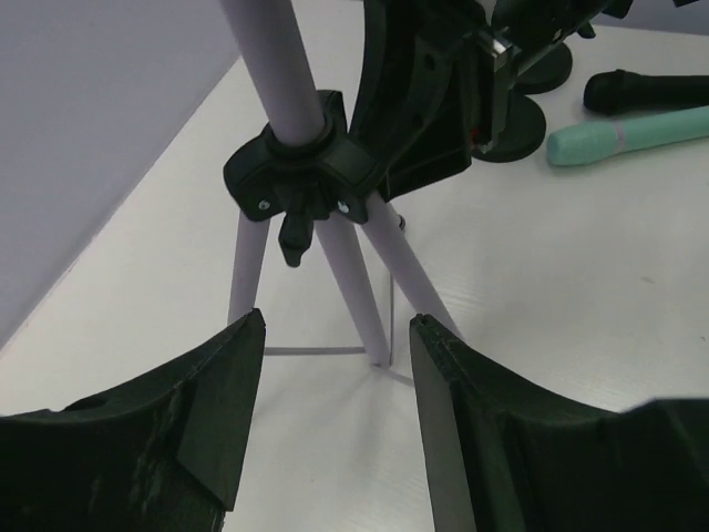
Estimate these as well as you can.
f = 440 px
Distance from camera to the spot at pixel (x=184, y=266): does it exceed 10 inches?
Yes
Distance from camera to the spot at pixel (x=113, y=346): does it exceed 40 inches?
No
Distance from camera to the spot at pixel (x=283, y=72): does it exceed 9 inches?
No
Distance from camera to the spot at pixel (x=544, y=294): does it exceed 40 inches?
No
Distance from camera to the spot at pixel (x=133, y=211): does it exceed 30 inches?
No
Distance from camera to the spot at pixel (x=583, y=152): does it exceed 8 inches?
Yes
